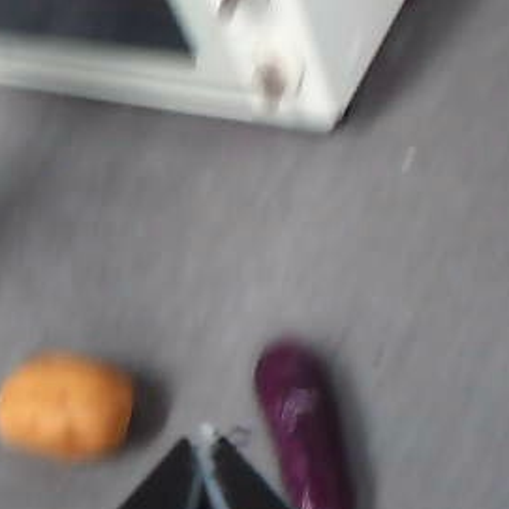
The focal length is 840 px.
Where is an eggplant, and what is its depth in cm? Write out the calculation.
Location: (308, 444)
Endpoints: (279, 462), (344, 443)
Size in pixels = √((344 - 279)² + (462 - 443)²) = 68 px
Real size ≈ 3.8 cm
Depth = focal length × real size / size in pixels = 840 × 3.8 / 68 = 46.9 cm
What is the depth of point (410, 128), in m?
0.60
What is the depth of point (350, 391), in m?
0.51
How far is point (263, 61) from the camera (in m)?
0.56
